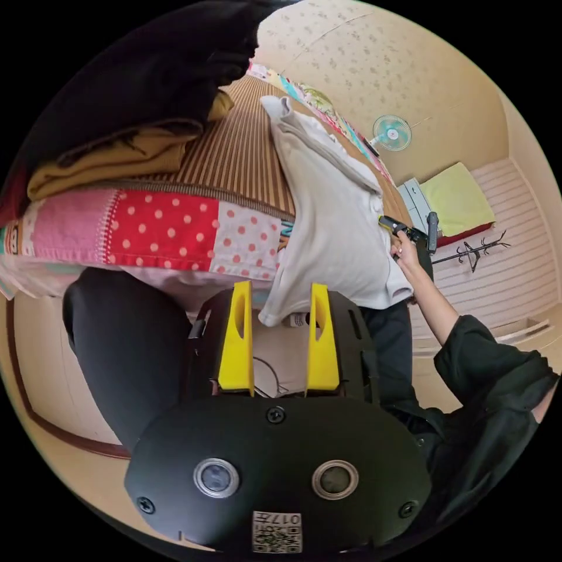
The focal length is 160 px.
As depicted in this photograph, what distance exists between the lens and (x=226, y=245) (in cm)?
29.1

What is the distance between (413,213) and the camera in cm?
270.7

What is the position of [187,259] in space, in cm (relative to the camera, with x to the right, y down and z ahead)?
(-16.9, -4.8, 26.0)

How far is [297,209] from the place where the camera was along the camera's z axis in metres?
0.367

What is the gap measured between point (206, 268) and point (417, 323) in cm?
467.7

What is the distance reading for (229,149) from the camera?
0.992 ft

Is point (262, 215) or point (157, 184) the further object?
point (262, 215)

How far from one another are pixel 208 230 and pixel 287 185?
0.249m

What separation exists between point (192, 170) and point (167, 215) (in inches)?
4.08

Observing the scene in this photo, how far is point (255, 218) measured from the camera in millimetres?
318

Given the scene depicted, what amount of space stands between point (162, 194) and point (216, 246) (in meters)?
0.143

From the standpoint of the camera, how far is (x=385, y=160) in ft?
7.716

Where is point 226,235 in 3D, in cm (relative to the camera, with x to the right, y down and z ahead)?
(-10.7, -9.5, 28.7)

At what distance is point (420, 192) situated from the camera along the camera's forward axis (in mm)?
2507

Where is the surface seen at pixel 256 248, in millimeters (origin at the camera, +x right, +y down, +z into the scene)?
(-56, -76, 324)

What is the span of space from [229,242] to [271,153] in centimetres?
33.0

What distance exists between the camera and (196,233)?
0.843 feet

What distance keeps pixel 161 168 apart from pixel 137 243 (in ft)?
0.461

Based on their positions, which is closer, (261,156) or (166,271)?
(166,271)

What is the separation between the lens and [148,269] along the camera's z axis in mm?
236
